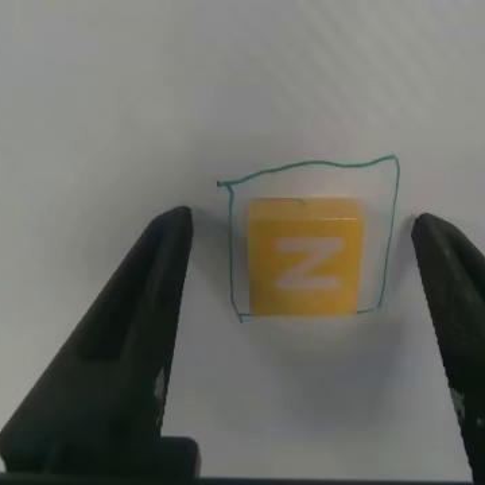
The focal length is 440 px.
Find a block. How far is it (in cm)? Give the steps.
Location: (305, 231)
Opposite edges: (305, 198), (305, 314)
Apparent span = 314 - 198 = 116 px
Actual span ≈ 3.3 cm
Distance from the camera = focal length × actual span / apparent span = 440 × 3.3 / 116 = 12.5 cm
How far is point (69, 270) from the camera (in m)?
0.13
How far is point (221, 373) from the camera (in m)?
0.15
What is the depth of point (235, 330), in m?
0.14
